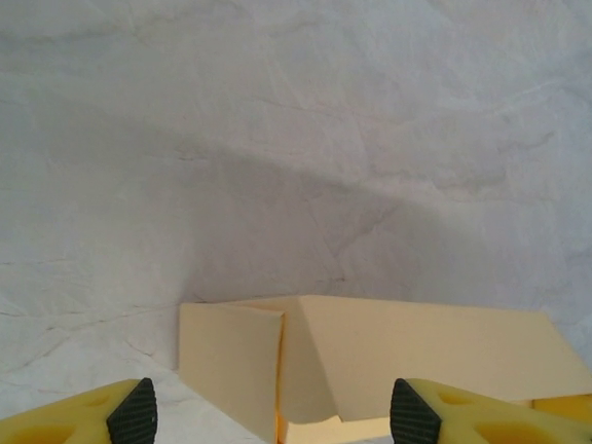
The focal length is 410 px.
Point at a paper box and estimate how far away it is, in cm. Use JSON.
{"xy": [303, 369], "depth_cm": 12.8}
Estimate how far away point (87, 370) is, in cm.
19.6
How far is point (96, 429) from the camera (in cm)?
6.7
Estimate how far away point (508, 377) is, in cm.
15.7
